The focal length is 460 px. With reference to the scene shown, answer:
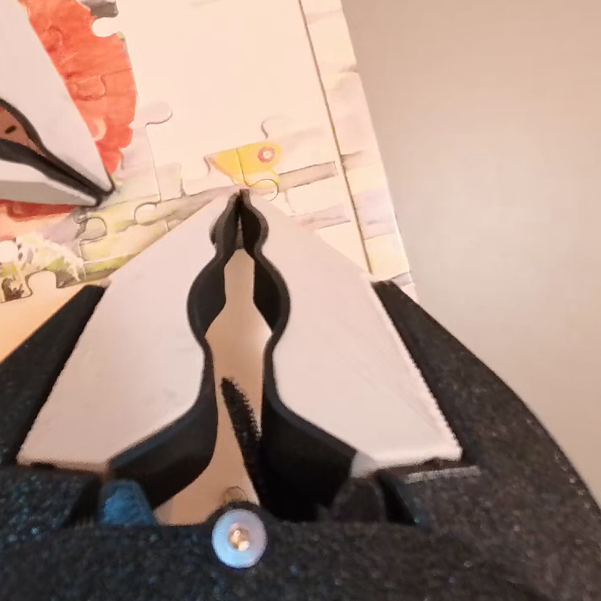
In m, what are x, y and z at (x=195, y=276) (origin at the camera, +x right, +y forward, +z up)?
(-0.023, 0.094, 0.006)

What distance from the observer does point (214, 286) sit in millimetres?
102

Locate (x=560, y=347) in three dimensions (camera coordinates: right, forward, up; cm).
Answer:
(8.3, 16.6, -1.3)

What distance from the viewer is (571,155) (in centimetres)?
16.2

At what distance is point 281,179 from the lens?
6.07 inches

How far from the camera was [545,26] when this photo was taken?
0.157 m

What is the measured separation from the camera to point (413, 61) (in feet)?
0.507

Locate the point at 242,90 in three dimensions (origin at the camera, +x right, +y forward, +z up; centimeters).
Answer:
(-2.1, 15.1, 7.4)

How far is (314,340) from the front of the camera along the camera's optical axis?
84 mm

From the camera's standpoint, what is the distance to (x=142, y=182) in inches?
5.89

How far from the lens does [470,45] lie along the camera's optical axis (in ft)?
0.512

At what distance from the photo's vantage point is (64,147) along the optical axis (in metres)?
0.119
